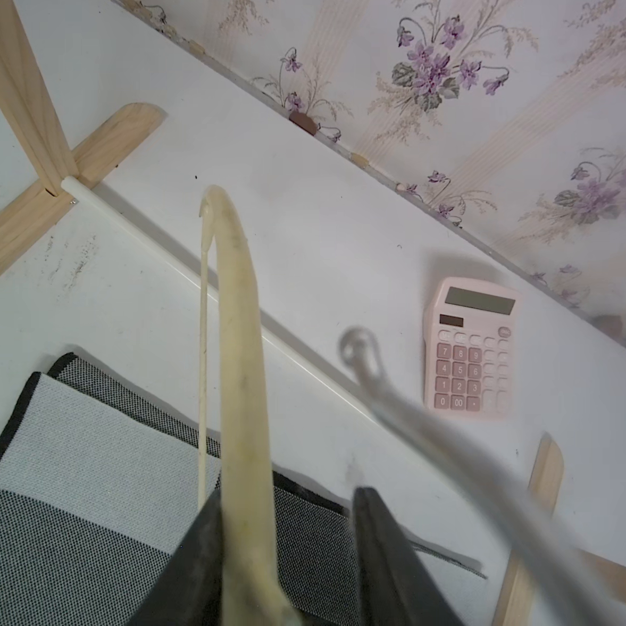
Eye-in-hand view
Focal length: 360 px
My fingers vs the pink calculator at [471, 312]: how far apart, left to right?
Right by 20.4 cm
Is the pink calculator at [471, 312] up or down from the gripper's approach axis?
Down
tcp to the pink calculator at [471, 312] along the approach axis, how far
30.4 cm
